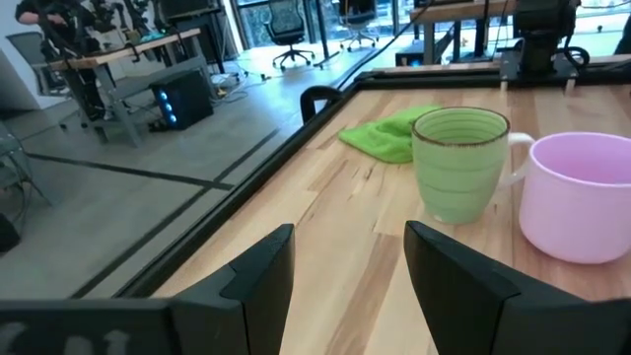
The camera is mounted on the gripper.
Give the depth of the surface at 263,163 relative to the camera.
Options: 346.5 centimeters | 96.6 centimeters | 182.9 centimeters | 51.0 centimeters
51.0 centimeters
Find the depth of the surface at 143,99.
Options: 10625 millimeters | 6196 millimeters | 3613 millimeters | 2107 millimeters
3613 millimeters
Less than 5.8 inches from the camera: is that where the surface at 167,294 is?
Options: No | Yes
No
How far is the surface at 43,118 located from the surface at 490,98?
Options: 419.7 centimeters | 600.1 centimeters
600.1 centimeters
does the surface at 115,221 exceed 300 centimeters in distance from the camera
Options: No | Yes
No
